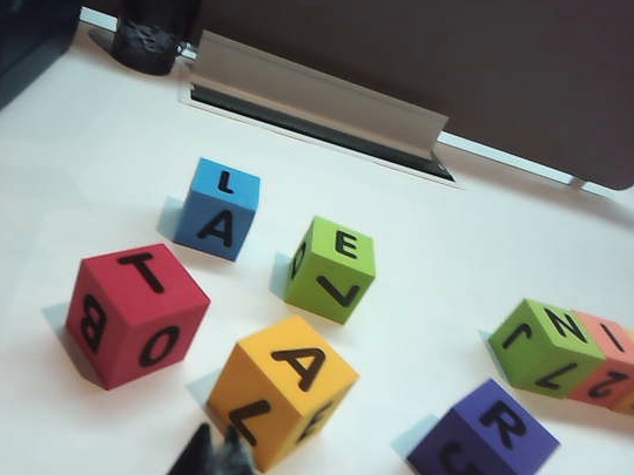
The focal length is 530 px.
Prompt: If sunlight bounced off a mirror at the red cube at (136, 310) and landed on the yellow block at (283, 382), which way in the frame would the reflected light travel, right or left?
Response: right

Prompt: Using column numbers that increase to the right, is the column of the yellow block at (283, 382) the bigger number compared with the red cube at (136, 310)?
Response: yes

